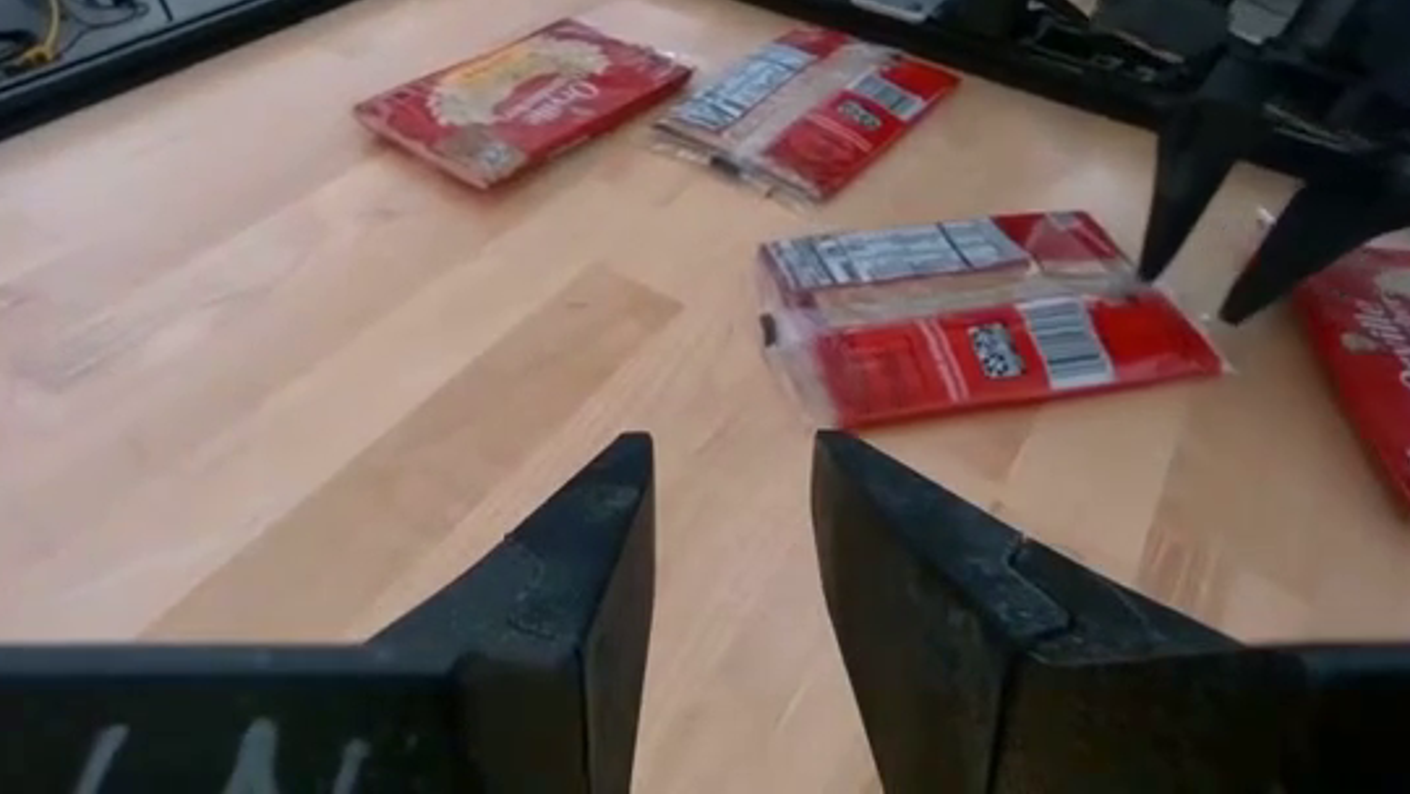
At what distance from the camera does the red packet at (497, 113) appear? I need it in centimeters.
Roughly 43.2 cm from the viewpoint.
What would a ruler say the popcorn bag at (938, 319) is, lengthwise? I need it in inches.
I'd say 6.4 in.
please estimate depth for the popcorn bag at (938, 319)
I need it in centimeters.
It's roughly 33.4 cm from the lens.
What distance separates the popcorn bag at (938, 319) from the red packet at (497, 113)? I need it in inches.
I get 9.5 in.
